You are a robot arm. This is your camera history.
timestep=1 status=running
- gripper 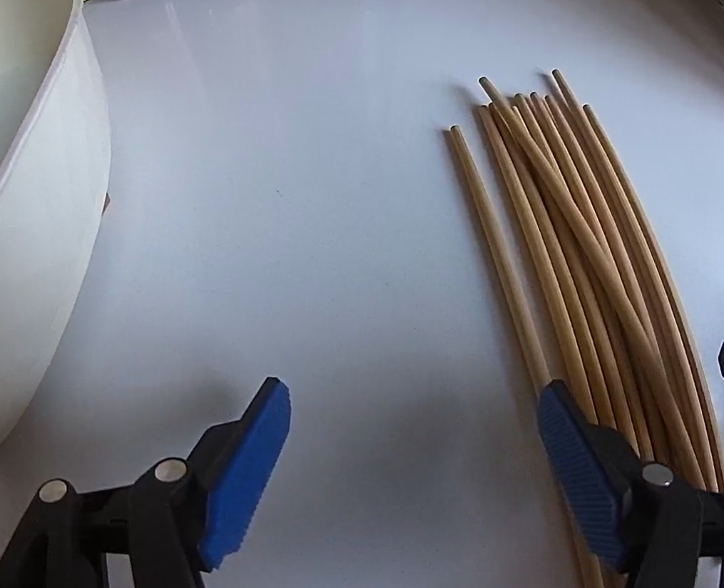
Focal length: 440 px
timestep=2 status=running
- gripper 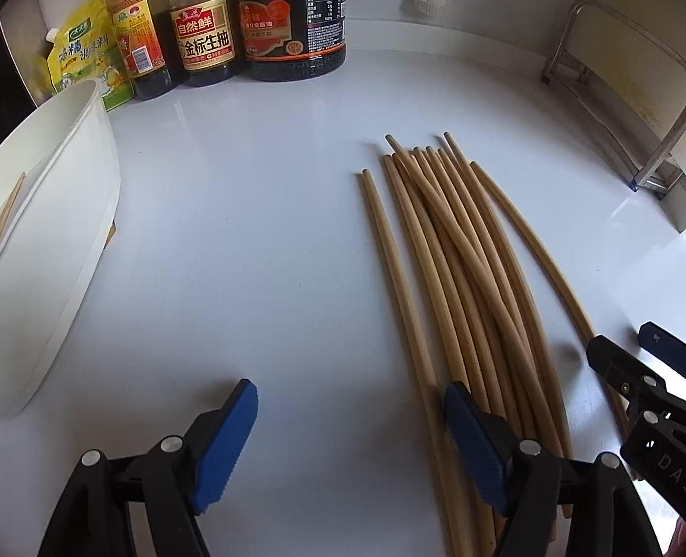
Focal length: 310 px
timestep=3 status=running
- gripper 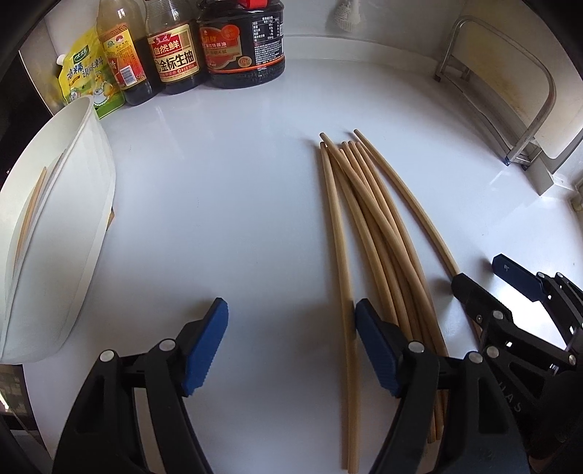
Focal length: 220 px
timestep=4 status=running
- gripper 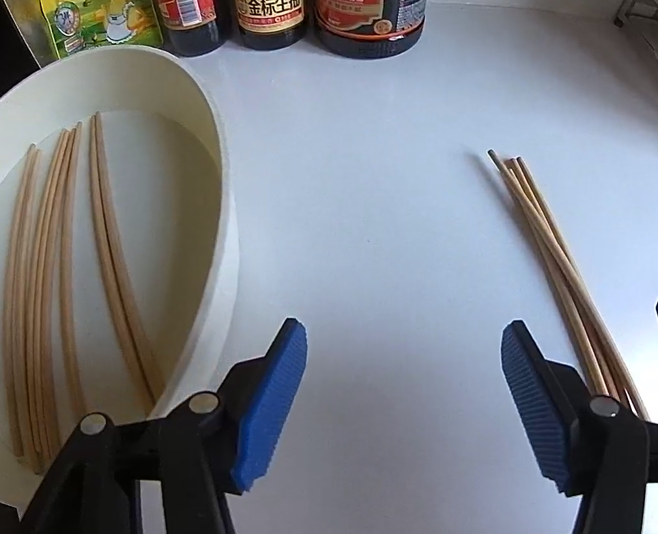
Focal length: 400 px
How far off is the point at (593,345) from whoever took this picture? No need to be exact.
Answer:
The depth is 208 millimeters.
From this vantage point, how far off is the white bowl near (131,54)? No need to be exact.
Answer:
I'd estimate 220 millimeters.
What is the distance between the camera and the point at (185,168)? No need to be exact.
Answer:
Depth: 246 millimeters.
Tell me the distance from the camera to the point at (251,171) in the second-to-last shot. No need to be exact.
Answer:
Depth: 160 millimeters.
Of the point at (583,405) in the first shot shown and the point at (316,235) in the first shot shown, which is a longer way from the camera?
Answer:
It would be the point at (316,235) in the first shot shown.
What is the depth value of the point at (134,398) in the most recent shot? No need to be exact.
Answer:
195 millimeters or so.
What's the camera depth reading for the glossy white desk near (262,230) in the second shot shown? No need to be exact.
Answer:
I'd estimate 157 millimeters.
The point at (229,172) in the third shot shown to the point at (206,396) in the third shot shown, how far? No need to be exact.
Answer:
It comes to 155 millimeters.
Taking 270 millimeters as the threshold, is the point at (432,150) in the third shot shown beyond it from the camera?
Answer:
no
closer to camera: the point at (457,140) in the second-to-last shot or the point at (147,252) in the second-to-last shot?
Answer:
The point at (147,252) in the second-to-last shot is nearer.
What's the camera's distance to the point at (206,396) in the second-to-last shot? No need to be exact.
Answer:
101 millimeters.
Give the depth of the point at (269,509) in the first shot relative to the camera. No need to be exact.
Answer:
It's roughly 137 millimeters from the lens.
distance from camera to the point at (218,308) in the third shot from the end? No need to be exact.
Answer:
That's 136 millimeters.
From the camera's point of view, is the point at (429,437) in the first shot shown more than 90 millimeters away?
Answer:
yes
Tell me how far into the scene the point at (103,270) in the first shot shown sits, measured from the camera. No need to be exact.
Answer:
Its depth is about 169 millimeters.
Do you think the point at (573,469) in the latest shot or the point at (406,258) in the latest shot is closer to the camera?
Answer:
That's the point at (573,469) in the latest shot.
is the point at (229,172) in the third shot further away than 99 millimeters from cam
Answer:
yes
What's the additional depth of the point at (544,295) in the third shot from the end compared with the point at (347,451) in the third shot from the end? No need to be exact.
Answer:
Around 33 millimeters, I think.
